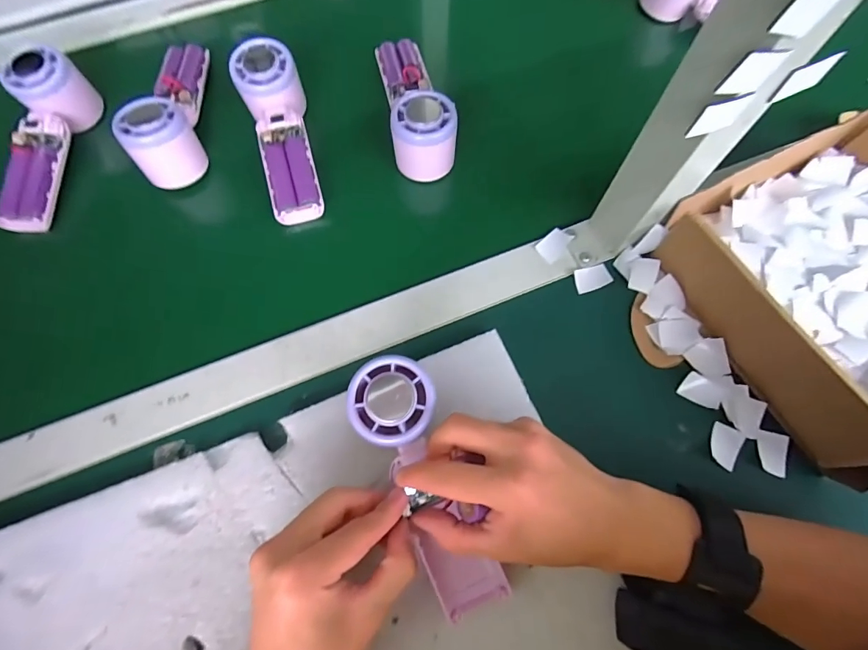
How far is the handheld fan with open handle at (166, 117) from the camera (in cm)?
41.3
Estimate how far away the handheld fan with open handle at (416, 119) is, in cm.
41.2
